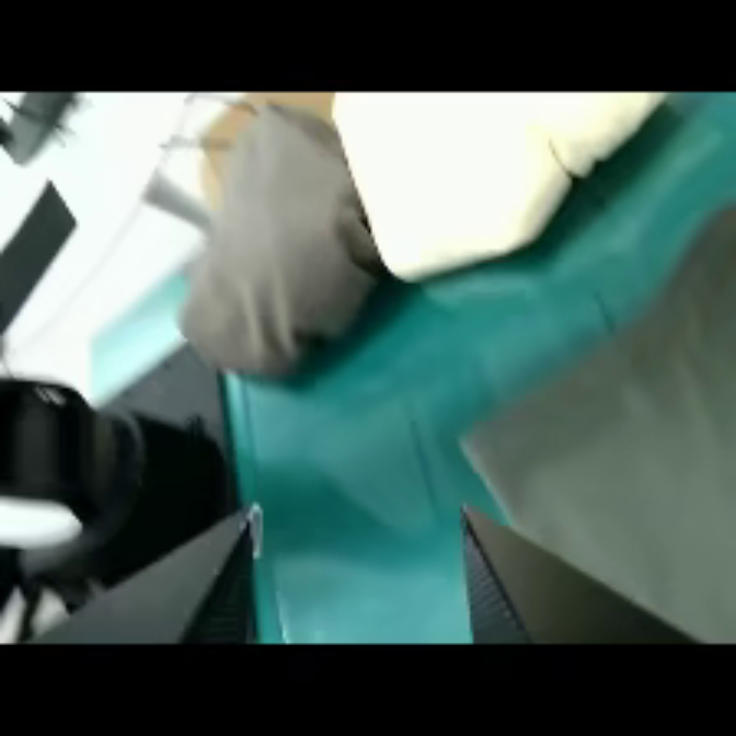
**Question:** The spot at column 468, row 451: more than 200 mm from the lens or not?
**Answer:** Yep.

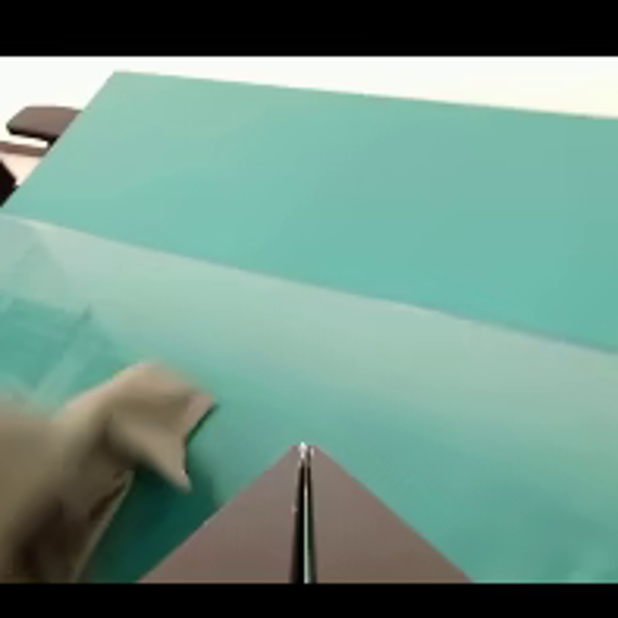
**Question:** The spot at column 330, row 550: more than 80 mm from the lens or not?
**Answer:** Yep.

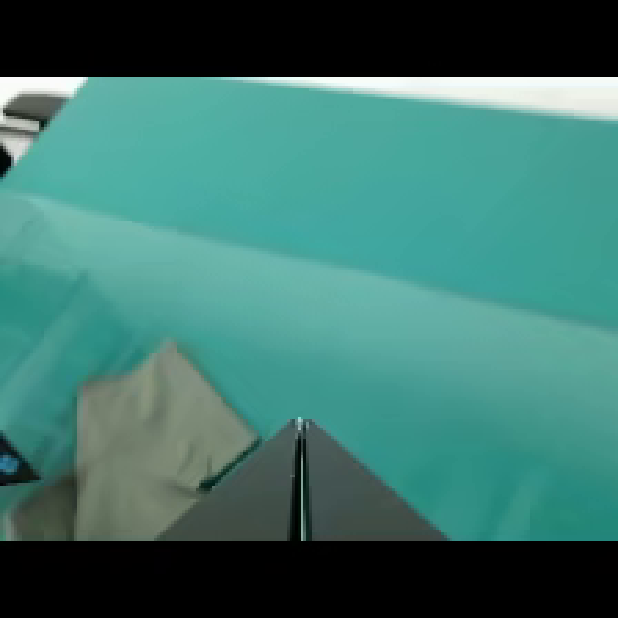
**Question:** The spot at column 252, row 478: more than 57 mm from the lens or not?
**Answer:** Yep.

